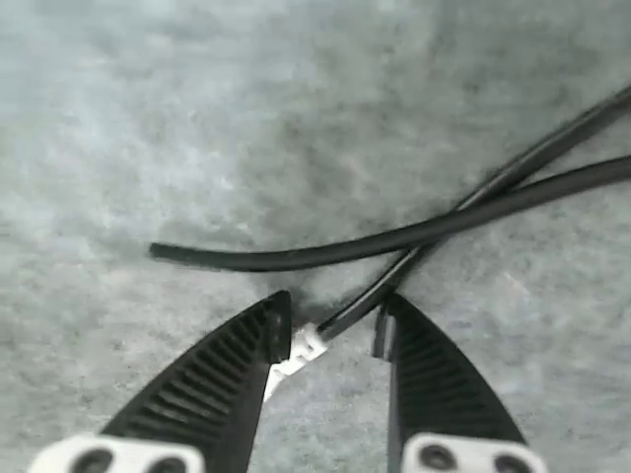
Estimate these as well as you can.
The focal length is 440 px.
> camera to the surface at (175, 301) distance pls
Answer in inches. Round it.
Estimated at 5 in.
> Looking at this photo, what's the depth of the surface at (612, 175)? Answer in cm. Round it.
Close to 10 cm.
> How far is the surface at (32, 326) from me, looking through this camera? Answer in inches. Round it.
About 5 in.
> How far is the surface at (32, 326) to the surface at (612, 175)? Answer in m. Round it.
0.15 m
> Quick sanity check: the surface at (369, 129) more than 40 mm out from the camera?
Yes
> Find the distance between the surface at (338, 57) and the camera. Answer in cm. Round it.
The depth is 9 cm.
